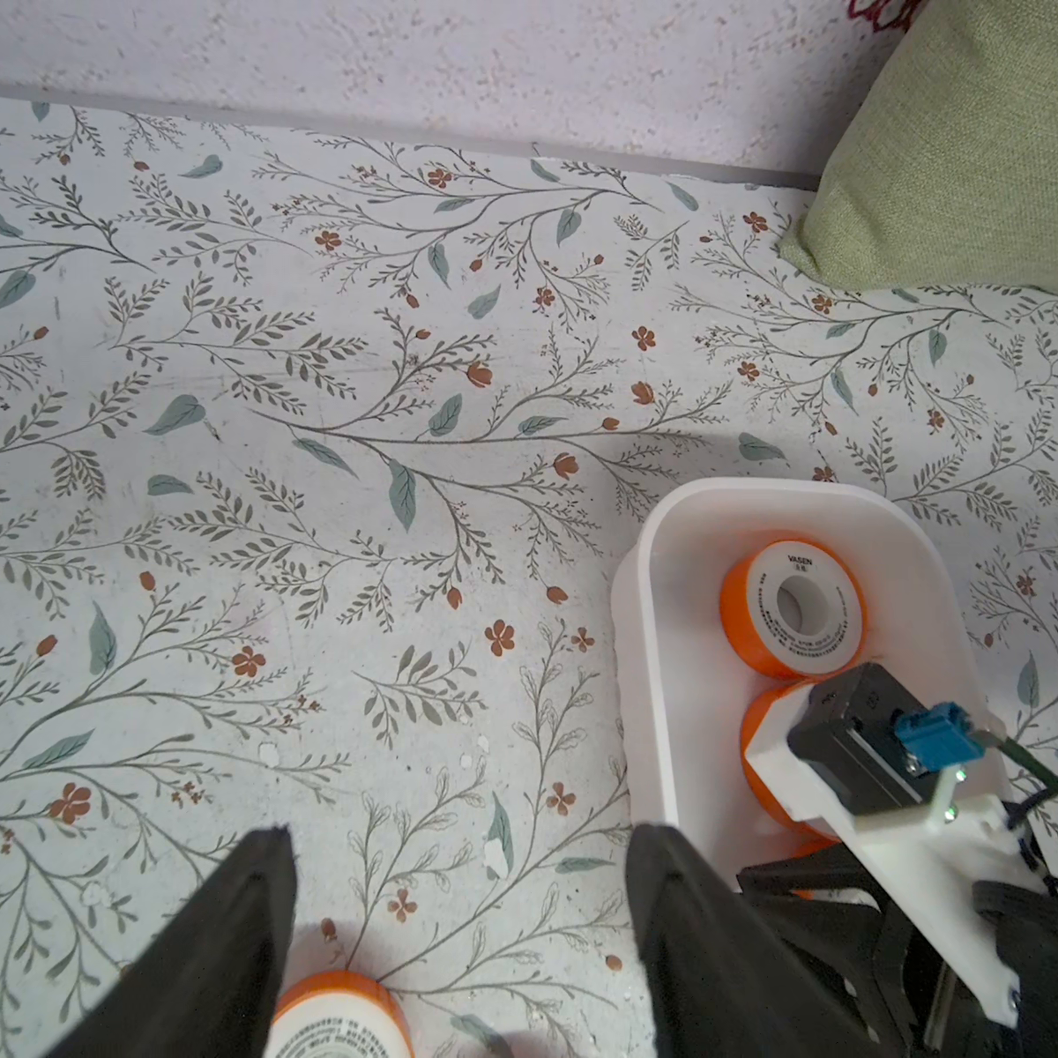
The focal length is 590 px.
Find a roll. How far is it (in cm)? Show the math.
Location: (791, 604)
Edges: (728, 640), (857, 585)
Apparent size = √((857 - 728)² + (640 - 585)²) = 140 px
Real size ≈ 7.6 cm
Depth = focal length × real size / apparent size = 590 × 7.6 / 140 = 32.0 cm
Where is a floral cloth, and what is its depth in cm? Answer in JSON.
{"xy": [191, 443], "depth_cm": 31.6}
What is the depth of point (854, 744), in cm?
18.0
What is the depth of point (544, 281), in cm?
38.5
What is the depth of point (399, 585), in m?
0.310
